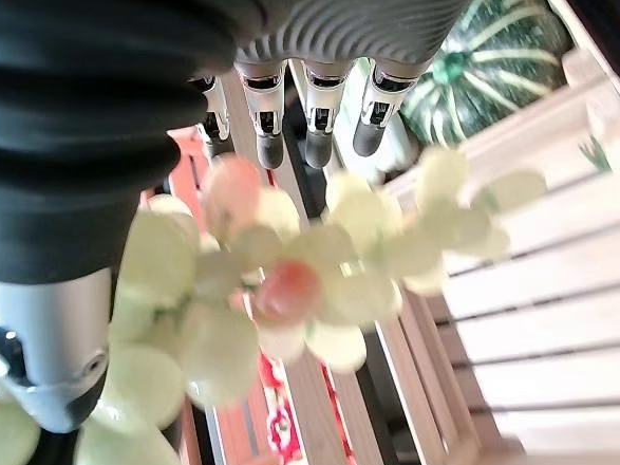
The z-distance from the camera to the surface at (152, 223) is 99 mm.
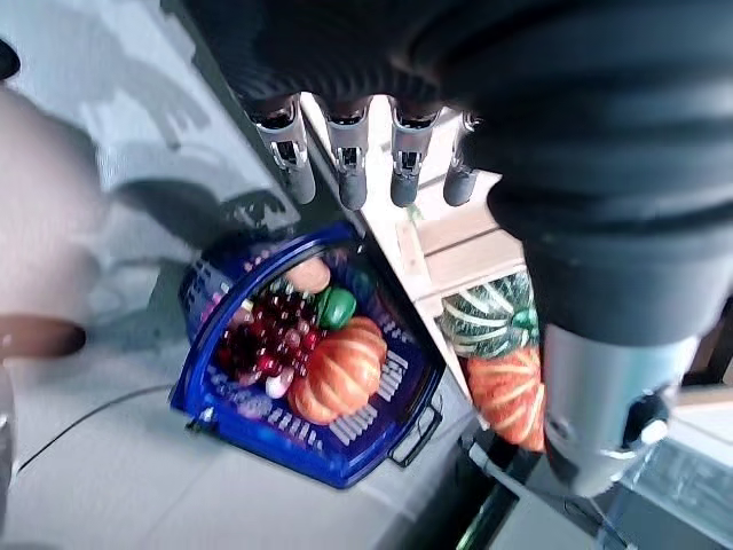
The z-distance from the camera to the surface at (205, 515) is 983 mm.
